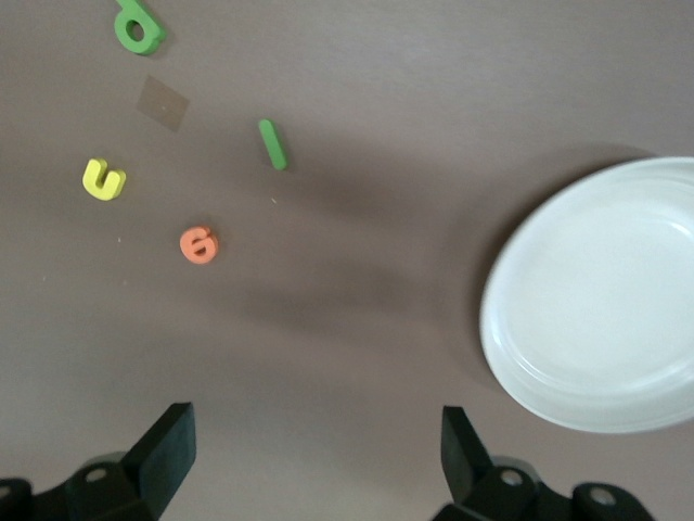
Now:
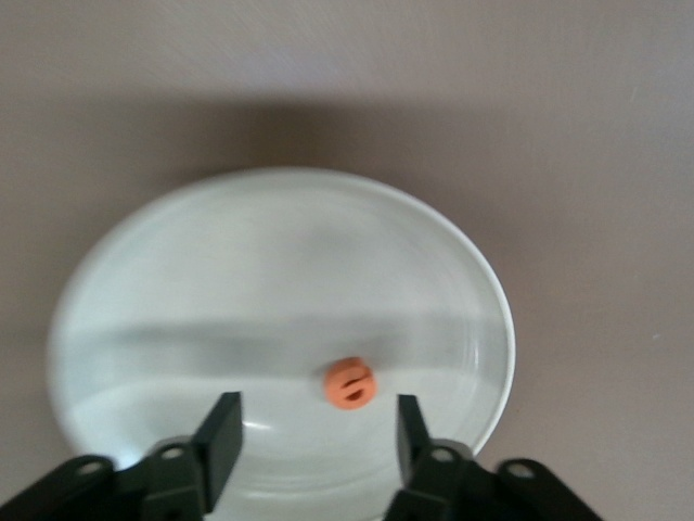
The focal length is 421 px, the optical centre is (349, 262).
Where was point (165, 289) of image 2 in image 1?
[573, 218]
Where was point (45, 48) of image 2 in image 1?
[592, 53]
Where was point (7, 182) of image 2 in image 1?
[518, 123]
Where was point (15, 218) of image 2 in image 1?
[507, 146]
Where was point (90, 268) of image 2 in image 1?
[569, 189]
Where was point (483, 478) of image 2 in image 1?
on the gripper
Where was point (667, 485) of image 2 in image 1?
out of view
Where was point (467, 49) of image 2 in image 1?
out of view
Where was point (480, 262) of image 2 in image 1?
out of view
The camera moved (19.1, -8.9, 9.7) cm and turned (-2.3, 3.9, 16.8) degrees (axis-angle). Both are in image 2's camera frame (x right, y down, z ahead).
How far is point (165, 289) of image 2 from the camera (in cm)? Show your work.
In image 1: (573, 218)
Lens distortion: small
Without the rotation = (573, 218) rotated by (2.3, -3.9, -16.8) degrees = (516, 145)
Parallax in x = 516 − 165 = 351 px
Pixels from centre = 516 − 349 = 167 px
Depth = (focal length × move right − pixels from centre × move ahead) ÷ parallax = (421 × 19.1 − 167 × 9.7) ÷ 351 = (8041.1 − 1619.9) ÷ 351 = 6421.2 ÷ 351 = 18.3 cm
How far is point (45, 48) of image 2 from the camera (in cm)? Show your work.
In image 1: (592, 53)
Lens distortion: small
Without the rotation = (592, 53) rotated by (2.3, -3.9, -16.8) degrees = (489, -19)
Parallax in x = 489 − 45 = 444 px
Pixels from centre = 489 − 349 = 140 px
Depth = (focal length × move right − pixels from centre × move ahead) ÷ parallax = (421 × 19.1 − 140 × 9.7) ÷ 444 = (8041.1 − 1358) ÷ 444 = 6683.1 ÷ 444 = 15.1 cm
